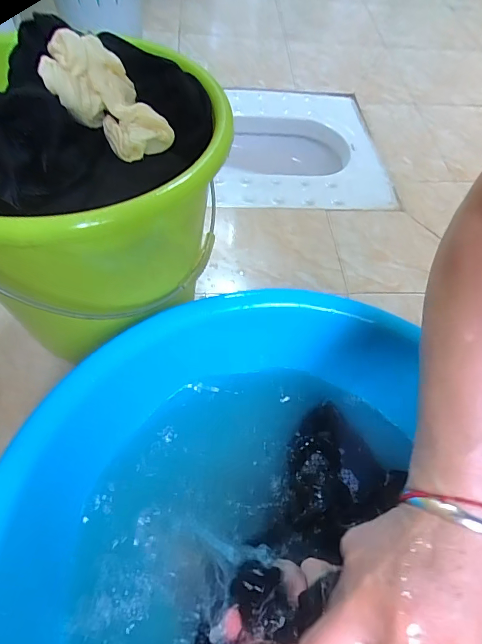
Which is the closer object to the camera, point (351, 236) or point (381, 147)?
point (351, 236)

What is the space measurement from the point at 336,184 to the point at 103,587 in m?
0.769

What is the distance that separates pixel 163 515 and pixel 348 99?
1.013 meters

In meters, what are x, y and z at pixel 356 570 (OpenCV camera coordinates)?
(0.070, 0.151, 0.241)

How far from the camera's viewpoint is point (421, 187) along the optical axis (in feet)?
2.700

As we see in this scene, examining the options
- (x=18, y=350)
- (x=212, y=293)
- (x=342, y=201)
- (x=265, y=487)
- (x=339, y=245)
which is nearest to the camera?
(x=265, y=487)

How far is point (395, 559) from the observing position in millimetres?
235

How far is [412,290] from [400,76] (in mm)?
732

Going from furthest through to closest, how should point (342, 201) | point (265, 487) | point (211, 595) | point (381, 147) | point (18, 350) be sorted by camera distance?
point (381, 147), point (342, 201), point (18, 350), point (265, 487), point (211, 595)

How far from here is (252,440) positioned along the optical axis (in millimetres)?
451

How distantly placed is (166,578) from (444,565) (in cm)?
26.5

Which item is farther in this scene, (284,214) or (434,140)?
(434,140)

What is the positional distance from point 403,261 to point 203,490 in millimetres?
520

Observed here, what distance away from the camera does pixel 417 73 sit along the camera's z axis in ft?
3.447

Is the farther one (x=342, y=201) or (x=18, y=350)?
(x=342, y=201)

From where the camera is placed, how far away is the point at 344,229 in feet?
2.437

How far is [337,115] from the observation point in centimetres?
95.0

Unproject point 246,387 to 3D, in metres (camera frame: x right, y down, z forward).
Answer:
(0.007, 0.079, 0.479)

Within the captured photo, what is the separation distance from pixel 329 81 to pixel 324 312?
2.813 feet

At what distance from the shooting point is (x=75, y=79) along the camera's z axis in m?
0.300

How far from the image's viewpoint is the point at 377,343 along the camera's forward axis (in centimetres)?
43.4

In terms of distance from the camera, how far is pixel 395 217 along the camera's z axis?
30.53 inches

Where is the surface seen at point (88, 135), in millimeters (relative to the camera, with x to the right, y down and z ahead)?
(-130, -159, 335)
